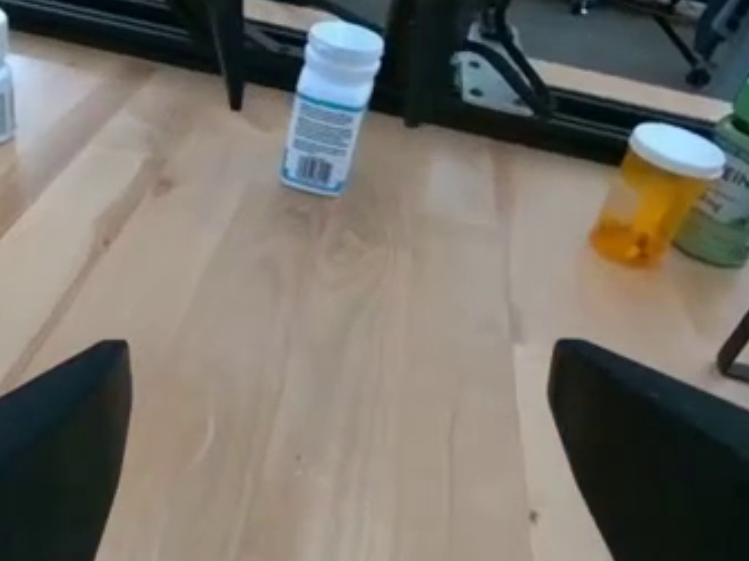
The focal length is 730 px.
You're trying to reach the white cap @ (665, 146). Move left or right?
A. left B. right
B.
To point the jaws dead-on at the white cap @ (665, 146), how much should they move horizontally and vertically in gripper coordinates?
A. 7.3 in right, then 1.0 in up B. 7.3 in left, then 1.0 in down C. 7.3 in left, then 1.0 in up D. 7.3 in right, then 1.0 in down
D.
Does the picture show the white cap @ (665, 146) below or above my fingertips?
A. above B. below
A.
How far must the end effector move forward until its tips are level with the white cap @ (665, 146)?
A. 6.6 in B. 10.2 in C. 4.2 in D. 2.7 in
B.
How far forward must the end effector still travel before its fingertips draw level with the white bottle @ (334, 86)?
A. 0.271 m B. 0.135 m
A.
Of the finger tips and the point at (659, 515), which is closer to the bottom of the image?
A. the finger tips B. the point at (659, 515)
B.
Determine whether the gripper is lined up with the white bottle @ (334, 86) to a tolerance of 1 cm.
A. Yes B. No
B.
